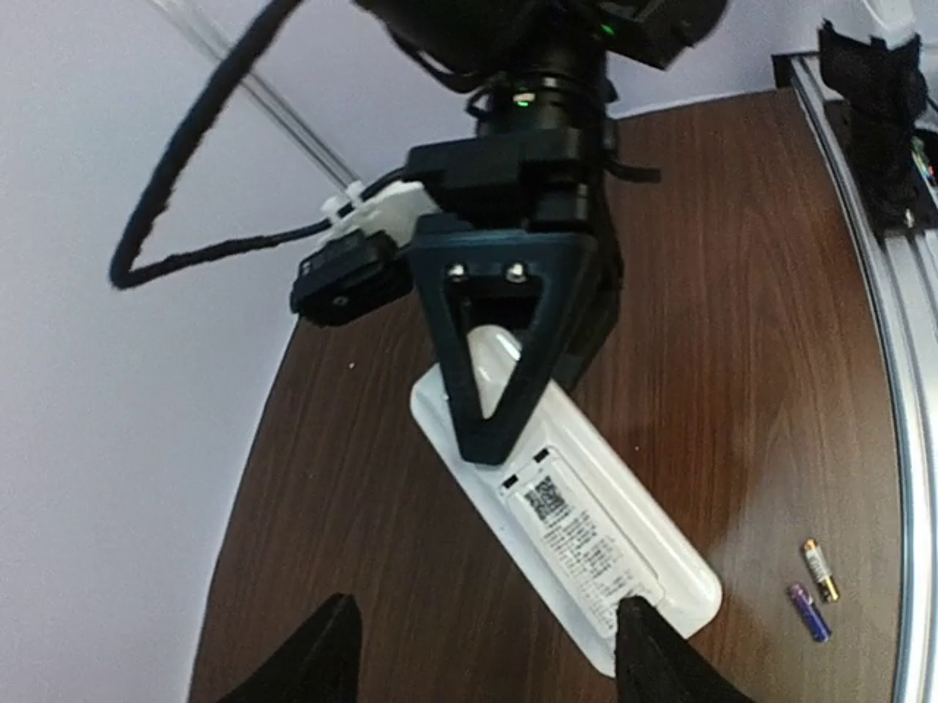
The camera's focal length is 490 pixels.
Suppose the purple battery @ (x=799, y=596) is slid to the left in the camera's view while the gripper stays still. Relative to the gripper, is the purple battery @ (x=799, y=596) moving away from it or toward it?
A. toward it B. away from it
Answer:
A
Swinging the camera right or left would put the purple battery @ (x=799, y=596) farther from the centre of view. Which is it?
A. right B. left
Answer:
B
